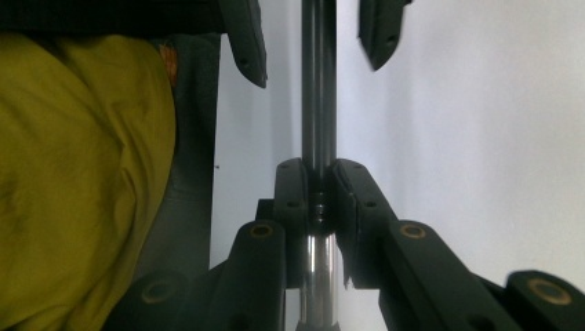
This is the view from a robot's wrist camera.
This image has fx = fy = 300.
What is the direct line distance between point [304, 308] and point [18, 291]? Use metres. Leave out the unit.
0.245
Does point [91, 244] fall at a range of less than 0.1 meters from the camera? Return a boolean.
False
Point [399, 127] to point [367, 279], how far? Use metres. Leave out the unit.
0.120
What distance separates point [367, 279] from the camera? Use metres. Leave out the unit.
0.073
